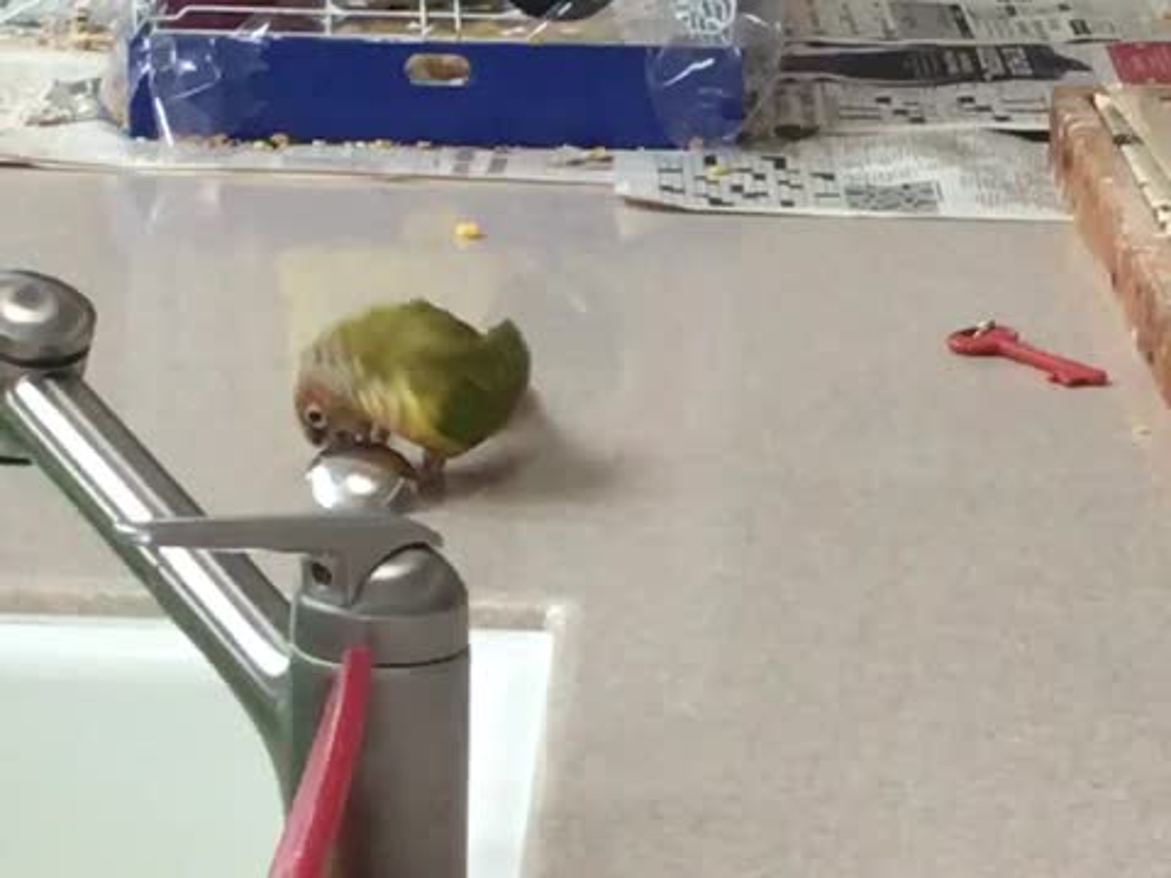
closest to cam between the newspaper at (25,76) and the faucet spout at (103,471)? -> The faucet spout.
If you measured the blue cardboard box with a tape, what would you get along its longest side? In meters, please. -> 0.30 meters.
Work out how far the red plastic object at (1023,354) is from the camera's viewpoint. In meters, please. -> 1.81 meters.
